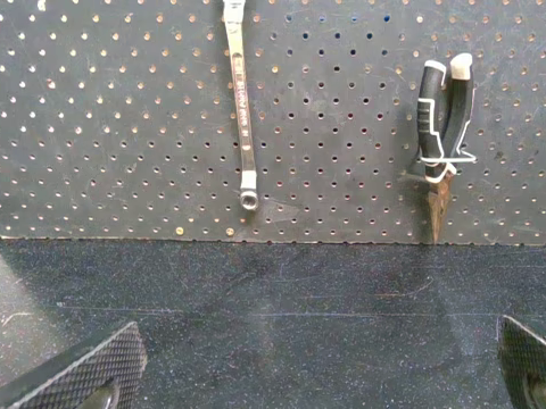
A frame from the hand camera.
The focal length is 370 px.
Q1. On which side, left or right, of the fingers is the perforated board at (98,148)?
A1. left

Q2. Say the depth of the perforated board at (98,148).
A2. roughly 34.3 cm

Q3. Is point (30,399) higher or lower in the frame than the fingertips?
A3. lower

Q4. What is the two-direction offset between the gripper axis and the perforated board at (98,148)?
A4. left 21.6 cm, down 3.1 cm

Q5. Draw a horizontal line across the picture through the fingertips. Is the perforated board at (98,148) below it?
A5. no

